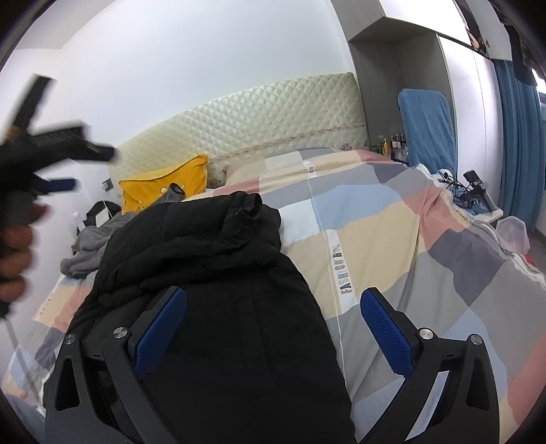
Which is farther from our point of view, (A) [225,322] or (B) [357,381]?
(A) [225,322]

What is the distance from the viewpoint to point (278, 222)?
477mm

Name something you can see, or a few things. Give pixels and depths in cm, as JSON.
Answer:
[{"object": "checked bedspread", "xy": [392, 239], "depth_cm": 37.6}, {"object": "black coat", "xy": [212, 273], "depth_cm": 33.5}]

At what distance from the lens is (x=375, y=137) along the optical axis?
109.4 centimetres

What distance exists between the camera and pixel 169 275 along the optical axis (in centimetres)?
33.2

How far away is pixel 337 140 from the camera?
1.091 meters

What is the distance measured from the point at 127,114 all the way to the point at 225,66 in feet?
2.410

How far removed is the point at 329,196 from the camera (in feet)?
1.907

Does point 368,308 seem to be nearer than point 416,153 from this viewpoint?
Yes

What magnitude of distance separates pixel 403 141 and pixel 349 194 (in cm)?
93.6

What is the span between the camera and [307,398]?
151mm

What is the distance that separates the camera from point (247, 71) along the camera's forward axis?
3.186 ft

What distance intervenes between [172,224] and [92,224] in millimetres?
1379

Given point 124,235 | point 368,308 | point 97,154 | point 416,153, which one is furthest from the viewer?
point 416,153

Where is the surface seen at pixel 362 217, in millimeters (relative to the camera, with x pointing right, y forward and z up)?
(226, 482, 27)

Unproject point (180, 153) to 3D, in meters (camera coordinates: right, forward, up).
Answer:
(-0.537, 1.105, 0.443)

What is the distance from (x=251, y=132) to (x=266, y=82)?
33.3 centimetres

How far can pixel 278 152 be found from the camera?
111.6cm
